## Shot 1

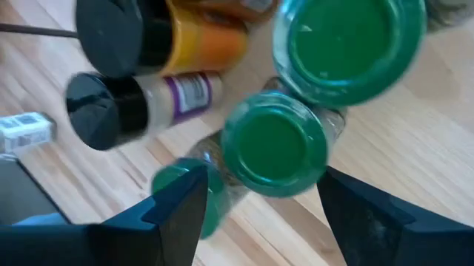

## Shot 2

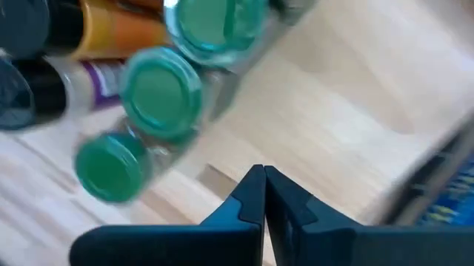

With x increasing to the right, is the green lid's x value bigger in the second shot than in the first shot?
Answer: no
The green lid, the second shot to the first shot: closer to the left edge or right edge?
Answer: right edge
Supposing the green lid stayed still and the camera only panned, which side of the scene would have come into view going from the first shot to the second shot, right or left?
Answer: right
